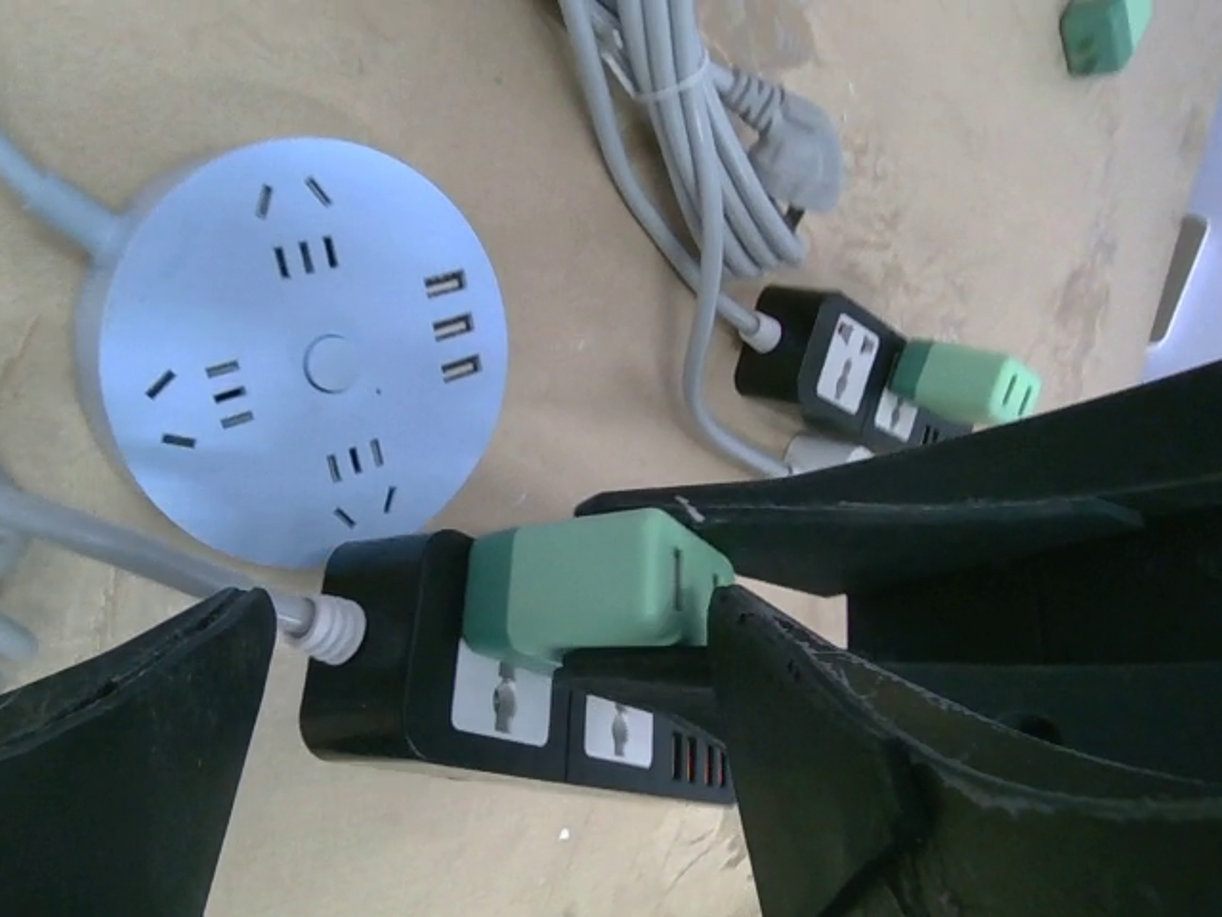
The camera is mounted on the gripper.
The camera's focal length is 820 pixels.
Query: To approach the black power strip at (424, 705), should a gripper at the image's centre head left or right in the picture?
Result: left
Query: Which side edge, right or left, would the black power strip leave the frame through if it took the longest horizontal path out?
Result: right
